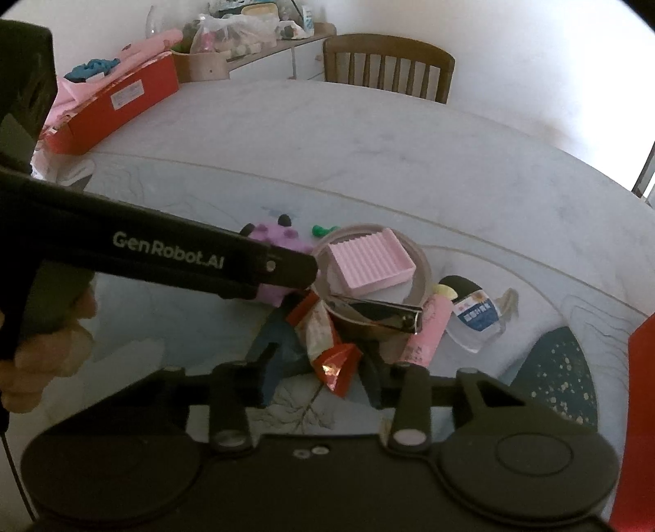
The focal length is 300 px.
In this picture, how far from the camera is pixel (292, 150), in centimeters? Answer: I'd estimate 31.4 centimeters.
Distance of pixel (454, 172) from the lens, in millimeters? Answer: I'd estimate 283 millimeters.
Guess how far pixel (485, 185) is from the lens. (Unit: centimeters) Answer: About 27.0 centimeters from the camera.
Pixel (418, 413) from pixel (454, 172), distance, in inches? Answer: It comes to 11.2 inches.
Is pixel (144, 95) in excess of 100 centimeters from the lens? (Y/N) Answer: N
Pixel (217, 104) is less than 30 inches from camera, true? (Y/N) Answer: Y
